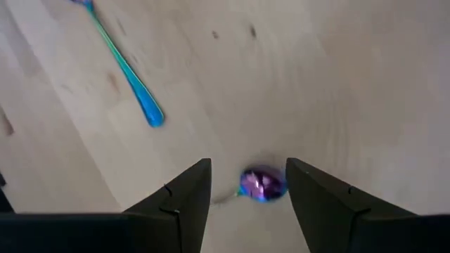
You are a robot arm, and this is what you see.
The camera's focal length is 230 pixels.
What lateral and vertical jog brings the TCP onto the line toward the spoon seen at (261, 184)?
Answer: 0.6 inches to the right and 1.6 inches down should do it.
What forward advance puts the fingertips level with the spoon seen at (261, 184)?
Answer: Close to 1.7 inches.
